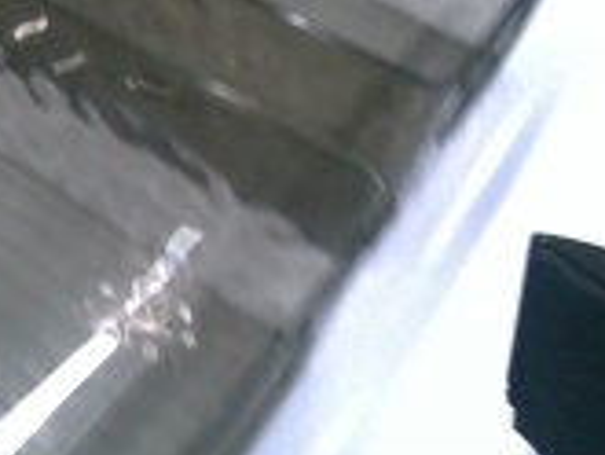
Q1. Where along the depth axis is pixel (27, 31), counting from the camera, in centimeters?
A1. 22.4 centimeters

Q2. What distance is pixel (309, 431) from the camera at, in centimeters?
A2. 23.5 centimeters

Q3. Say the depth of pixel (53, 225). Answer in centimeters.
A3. 25.3 centimeters

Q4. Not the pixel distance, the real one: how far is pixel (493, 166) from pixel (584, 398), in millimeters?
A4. 248 millimeters

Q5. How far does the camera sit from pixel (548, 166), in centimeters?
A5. 33.7 centimeters

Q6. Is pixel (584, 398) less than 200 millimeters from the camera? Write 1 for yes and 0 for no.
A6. 1

